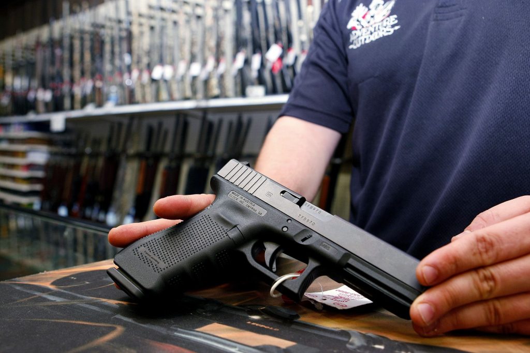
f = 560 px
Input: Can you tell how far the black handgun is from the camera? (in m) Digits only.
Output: 0.399
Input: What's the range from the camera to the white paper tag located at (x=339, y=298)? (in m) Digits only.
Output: 0.392
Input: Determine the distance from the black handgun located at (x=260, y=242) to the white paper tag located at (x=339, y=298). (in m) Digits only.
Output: 0.068
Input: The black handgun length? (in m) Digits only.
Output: 0.202
